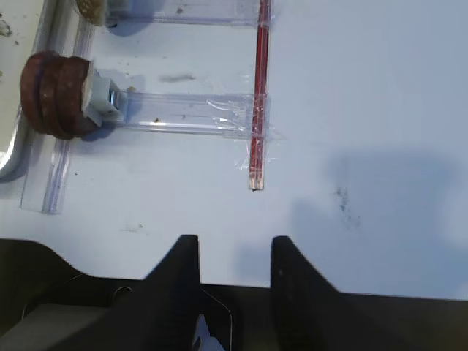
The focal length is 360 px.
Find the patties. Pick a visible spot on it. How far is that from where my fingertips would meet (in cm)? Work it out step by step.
Where the fingertips would meet: at (235, 263), depth ~ 11.9 cm
Patties: at (52, 93), depth ~ 25.7 cm
Forward = object depth - fingertip depth = 25.7 - 11.9 = 13.8 cm
Right of the fingertips ~ -13.1 cm
Down from the fingertips ~ -8.3 cm
Distance = sqrt(forward**2 + right**2 + down**2) = sqrt(13.8**2 + (-13.1)**2 + (-8.3)**2) = 20.8 cm
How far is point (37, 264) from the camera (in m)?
0.288
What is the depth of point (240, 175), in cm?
29.8
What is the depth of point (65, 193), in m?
0.297
